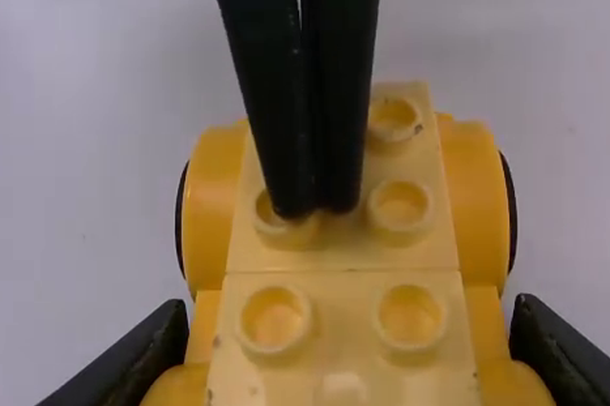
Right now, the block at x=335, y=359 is 1.3 inches from the gripper tips.
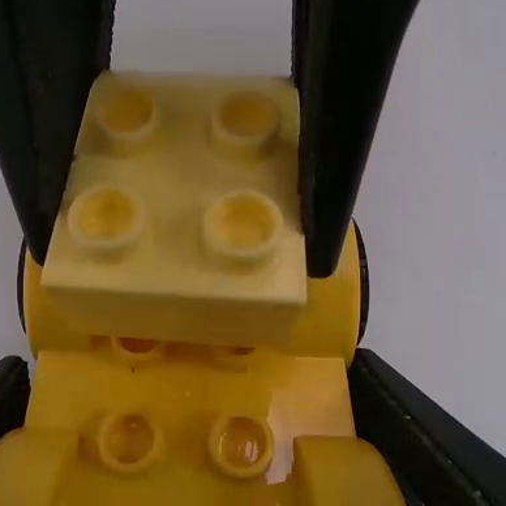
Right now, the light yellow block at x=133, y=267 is 1.5 inches from the gripper tips.
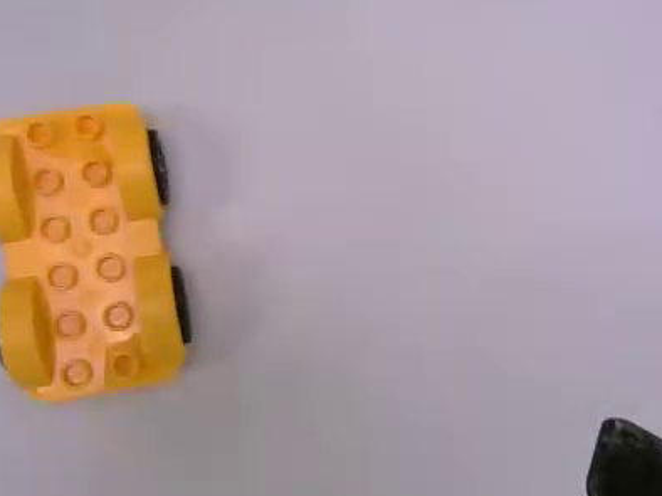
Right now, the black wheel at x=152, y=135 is 5.8 inches from the gripper tips.
